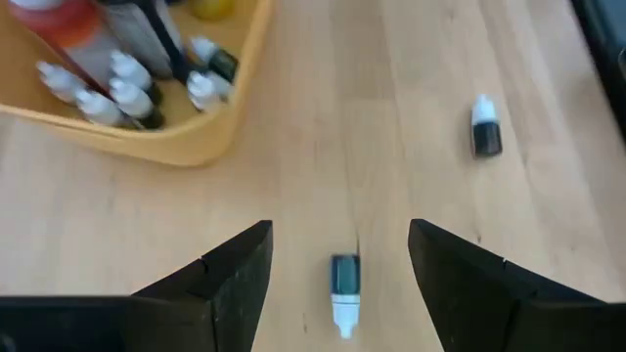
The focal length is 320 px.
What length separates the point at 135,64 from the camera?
0.197 meters

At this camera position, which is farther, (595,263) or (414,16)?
(414,16)

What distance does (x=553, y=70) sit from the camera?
0.274 metres

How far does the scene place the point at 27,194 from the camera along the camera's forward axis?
0.207 metres

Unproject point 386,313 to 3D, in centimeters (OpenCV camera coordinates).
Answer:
(4.5, 8.6, 20.1)

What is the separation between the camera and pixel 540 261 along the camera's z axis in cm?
21.9

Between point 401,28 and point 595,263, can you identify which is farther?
point 401,28

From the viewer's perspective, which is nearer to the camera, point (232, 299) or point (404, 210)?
point (232, 299)

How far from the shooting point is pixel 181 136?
15.5 cm

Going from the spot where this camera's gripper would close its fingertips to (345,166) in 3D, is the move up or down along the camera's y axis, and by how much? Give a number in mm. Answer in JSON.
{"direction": "up", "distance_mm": 28}

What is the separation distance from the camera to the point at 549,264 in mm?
219

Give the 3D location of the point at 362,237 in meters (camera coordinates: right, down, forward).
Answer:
(0.032, 0.039, 0.215)

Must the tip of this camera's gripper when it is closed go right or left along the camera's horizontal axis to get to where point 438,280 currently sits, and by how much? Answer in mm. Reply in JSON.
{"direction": "right", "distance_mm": 24}

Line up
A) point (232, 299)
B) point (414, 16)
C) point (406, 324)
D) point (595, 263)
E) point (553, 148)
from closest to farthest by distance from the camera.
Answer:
point (232, 299), point (406, 324), point (595, 263), point (553, 148), point (414, 16)

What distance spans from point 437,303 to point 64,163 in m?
0.247

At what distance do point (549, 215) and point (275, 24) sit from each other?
261 millimetres

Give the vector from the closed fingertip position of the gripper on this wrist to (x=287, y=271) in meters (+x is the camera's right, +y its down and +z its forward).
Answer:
(-0.029, 0.040, 0.094)

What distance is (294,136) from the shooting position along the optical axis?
0.235 metres

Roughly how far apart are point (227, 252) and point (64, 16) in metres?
0.177

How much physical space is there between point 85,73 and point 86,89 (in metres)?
0.011

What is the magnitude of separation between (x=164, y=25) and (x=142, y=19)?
17 mm

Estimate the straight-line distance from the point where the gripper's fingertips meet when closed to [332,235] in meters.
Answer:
0.106

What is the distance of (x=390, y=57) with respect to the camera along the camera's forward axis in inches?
10.41

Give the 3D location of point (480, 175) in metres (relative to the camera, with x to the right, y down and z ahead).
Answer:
(0.124, -0.003, 0.236)

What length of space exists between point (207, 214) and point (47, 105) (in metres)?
0.126

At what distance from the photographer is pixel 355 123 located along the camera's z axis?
0.242 m

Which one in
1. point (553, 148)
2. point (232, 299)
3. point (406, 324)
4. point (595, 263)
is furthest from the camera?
point (553, 148)
